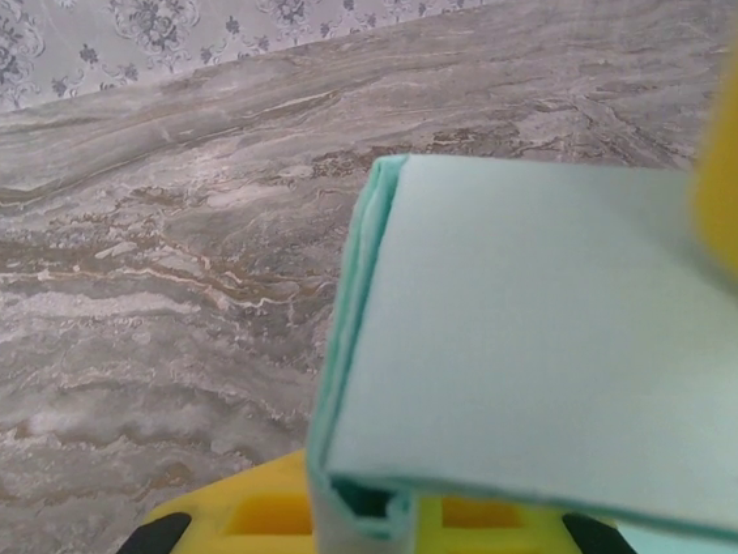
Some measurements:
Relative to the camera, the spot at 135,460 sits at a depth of 141 mm.
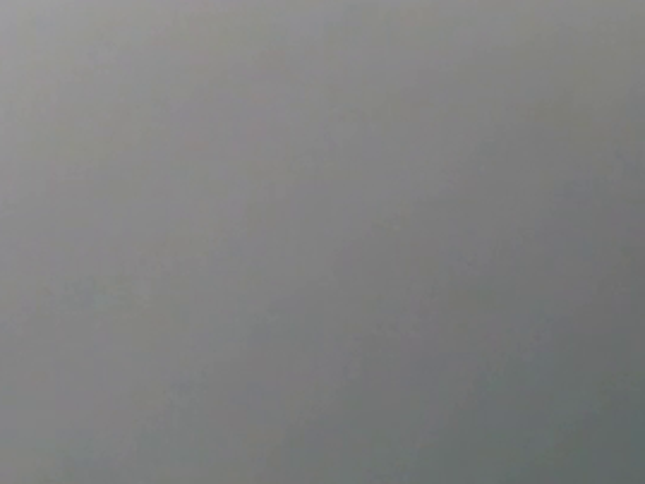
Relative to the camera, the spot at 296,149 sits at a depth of 147 mm.
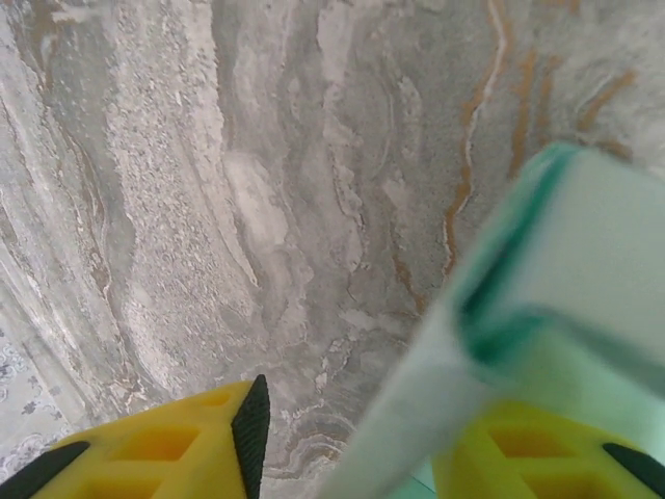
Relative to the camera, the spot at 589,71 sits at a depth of 52 mm.
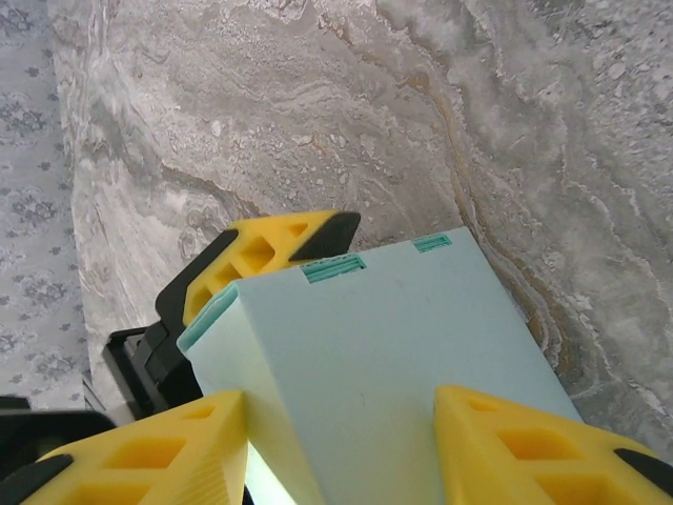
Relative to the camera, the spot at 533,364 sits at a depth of 131 mm.
